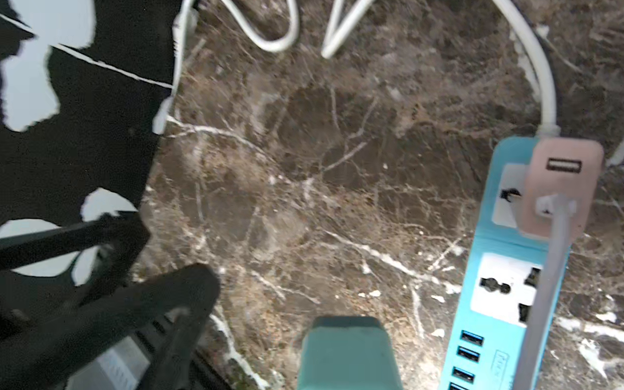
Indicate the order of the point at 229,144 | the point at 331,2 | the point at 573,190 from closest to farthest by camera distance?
the point at 573,190 → the point at 331,2 → the point at 229,144

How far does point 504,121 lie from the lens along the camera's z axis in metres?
0.22

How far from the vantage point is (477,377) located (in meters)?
0.18

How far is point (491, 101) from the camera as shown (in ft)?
0.74

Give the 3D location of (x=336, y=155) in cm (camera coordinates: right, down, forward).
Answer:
(2.2, -3.0, 28.9)

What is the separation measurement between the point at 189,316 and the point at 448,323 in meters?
0.18

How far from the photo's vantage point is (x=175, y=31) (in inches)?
17.89

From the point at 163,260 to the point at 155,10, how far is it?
272 millimetres

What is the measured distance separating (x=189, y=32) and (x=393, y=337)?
15.37 inches

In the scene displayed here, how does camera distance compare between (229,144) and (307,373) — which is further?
(229,144)

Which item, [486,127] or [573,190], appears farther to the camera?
[486,127]

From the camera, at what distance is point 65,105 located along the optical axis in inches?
16.05

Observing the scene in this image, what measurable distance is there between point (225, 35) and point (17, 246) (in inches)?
11.87

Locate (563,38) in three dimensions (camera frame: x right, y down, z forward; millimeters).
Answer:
(157, -89, 207)

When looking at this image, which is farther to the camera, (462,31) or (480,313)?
(462,31)

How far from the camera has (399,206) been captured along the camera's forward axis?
251mm

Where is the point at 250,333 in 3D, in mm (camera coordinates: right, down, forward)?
(-58, 126, 318)

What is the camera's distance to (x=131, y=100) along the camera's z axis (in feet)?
1.49

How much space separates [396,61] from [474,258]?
0.514 ft

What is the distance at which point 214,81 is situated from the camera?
388 millimetres

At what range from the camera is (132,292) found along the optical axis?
104 mm

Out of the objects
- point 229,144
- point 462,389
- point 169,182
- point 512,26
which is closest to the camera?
point 462,389

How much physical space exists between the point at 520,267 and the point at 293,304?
187 millimetres
